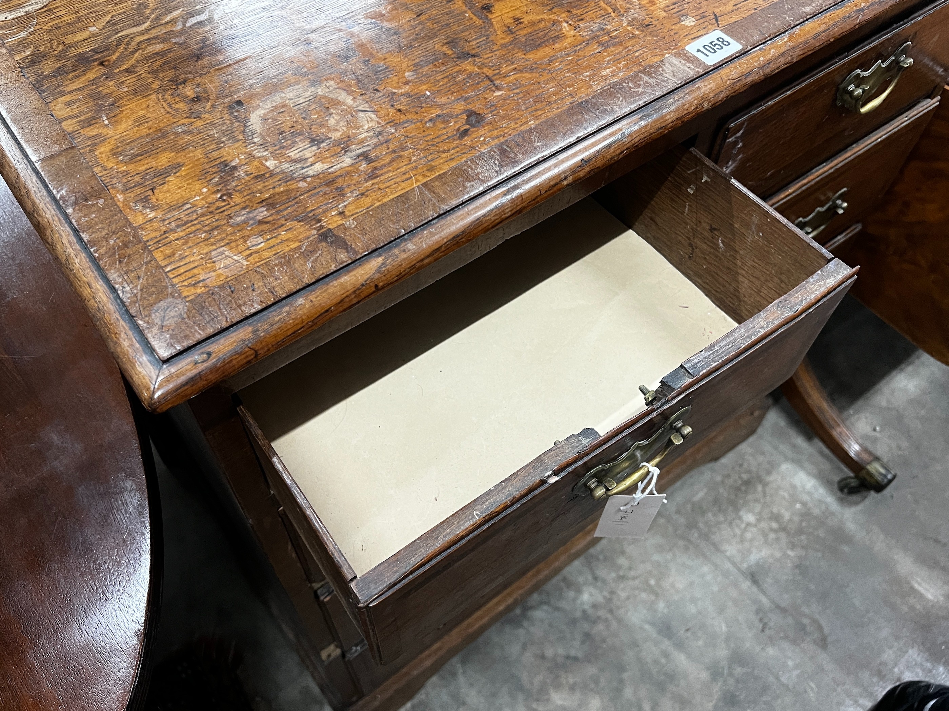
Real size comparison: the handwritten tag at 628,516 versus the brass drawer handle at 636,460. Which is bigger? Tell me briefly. That would be the brass drawer handle.
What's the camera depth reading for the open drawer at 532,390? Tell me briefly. Looks like 80 centimeters.
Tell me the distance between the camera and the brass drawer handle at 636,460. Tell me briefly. It's roughly 74 centimeters from the lens.
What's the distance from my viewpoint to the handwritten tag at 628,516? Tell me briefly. Close to 80 centimeters.
